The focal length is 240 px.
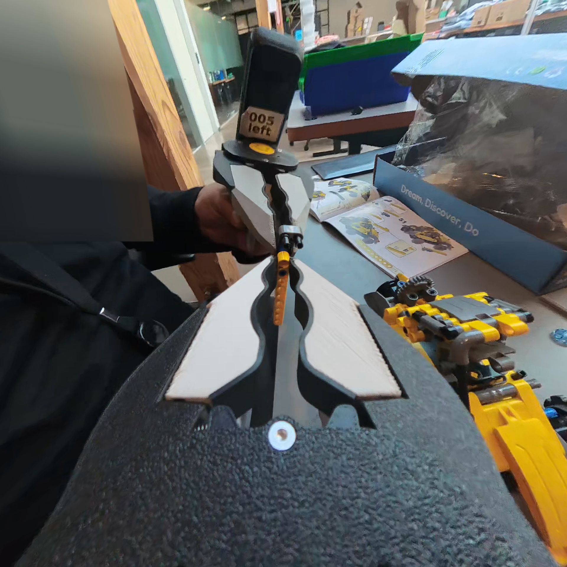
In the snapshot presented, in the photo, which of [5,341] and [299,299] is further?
[5,341]

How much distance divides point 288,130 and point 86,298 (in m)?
0.605

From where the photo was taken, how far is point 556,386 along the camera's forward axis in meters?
0.189

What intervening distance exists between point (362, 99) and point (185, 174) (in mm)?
577

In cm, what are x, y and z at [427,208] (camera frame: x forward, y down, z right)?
(35.4, -11.1, 21.4)

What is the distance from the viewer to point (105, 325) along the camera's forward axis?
8.62 inches

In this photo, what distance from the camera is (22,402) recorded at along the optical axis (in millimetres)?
158

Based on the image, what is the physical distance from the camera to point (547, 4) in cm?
181.4

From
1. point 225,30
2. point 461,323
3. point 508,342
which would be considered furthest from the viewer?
point 225,30

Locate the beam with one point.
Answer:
(280, 294)

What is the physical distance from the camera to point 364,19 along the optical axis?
15.337ft

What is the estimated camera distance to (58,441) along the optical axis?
166 mm

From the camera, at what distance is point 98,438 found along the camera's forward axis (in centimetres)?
5.5

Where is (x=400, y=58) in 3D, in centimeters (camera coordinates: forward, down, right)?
(58.1, -55.1, 28.6)

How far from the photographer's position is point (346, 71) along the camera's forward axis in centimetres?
60.2

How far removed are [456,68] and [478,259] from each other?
0.220 metres

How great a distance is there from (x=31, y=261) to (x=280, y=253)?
0.652 ft

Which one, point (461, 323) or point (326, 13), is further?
point (326, 13)
